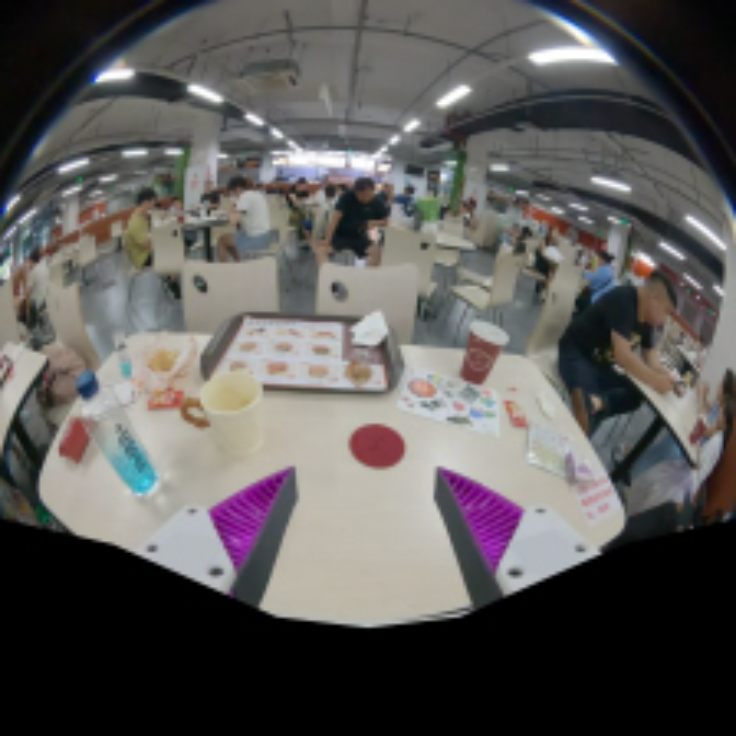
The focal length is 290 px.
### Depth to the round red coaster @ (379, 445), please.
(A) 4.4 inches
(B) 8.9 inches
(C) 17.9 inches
(C)

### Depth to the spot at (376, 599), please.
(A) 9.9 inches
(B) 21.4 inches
(A)

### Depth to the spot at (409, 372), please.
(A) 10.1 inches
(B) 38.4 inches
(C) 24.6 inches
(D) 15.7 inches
(C)

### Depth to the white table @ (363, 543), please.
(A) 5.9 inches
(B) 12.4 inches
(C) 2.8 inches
(B)

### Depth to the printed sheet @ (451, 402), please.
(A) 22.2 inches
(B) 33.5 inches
(A)

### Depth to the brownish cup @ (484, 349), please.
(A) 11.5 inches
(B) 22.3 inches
(B)

